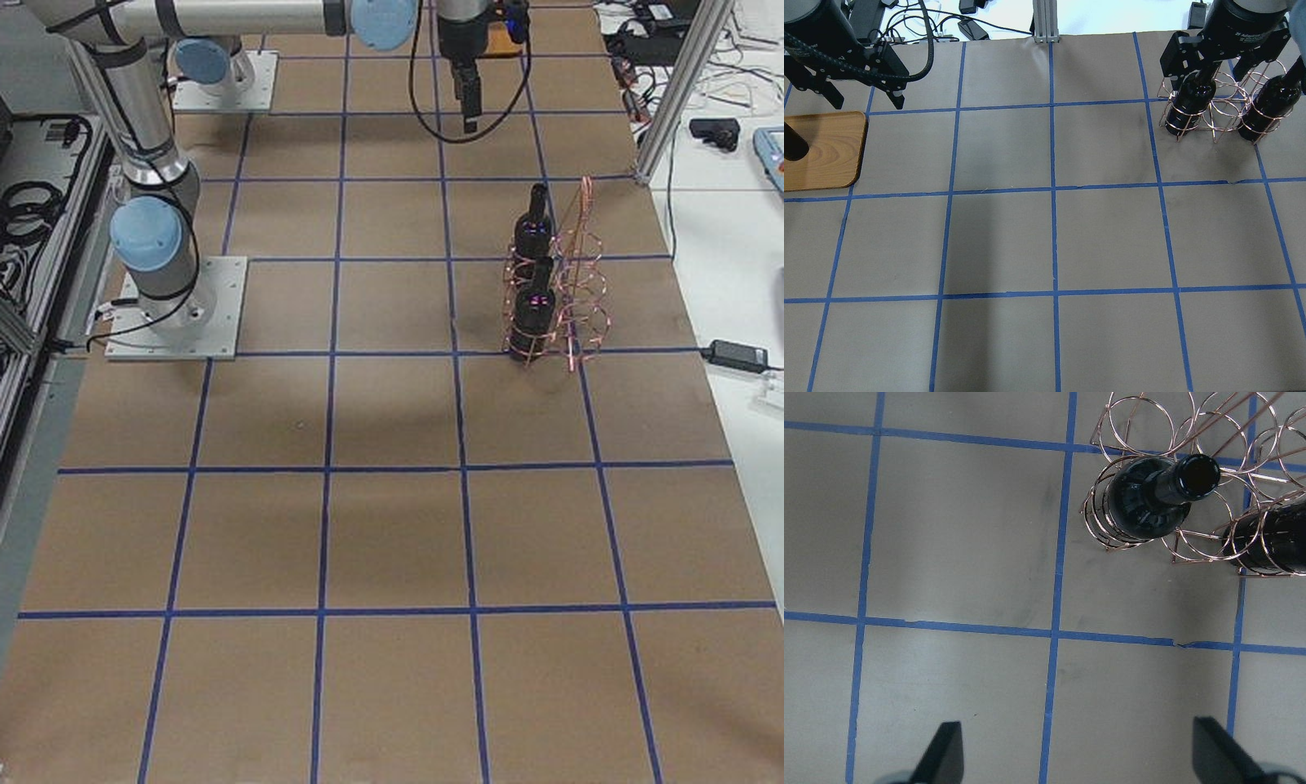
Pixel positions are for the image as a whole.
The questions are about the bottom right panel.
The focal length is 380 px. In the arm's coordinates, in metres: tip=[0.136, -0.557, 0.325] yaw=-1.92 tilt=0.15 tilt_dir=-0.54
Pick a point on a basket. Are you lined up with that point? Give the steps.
Basket: at (1167, 417)
Spot straight below the gripper: (1050, 646)
Offset right in the picture ≈ 0.145 m
Offset up in the picture ≈ 0.279 m
Picture right, in the arm's axes = (cos(yaw), sin(yaw)) = (cos(-1.92), sin(-1.92)) = (-0.342, -0.940)
Picture up, in the arm's axes = (-sin(yaw), cos(yaw)) = (0.940, -0.342)
Move = offset right × picture right + offset up × picture up = 0.145 × (-0.342, -0.940) + 0.279 × (0.940, -0.342) = (0.213, -0.232) m
Target = tip + move = (0.136, -0.557) + (0.213, -0.232) = (0.349, -0.789) m
Distance to move = √(0.213² + (-0.232)²) = 0.315 m
Lined up (within 0.02 m)? 0.315 ≥ 0.02, so no
